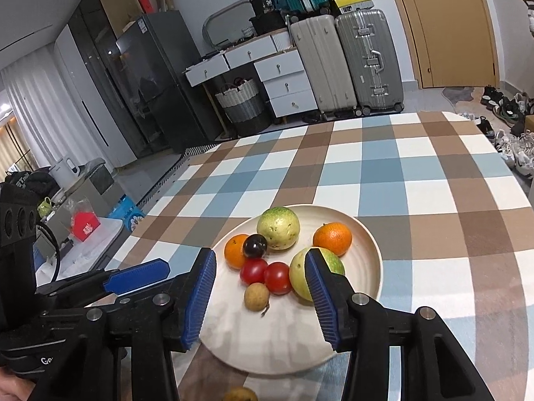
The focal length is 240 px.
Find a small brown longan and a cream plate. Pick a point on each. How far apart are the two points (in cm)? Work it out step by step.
Small brown longan: pixel (257, 297), depth ≈ 20.9 cm
Cream plate: pixel (280, 346), depth ≈ 18.1 cm
Difference in the image plane ≈ 4.5 cm
Depth difference = 20.9 - 18.1 = 2.8 cm
Distance = √(difference in the image plane² + depth difference²) = √(4.5² + 2.8²) = 5.3 cm
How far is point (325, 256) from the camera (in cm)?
18.9
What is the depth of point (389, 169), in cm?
31.5
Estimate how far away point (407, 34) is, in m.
1.335
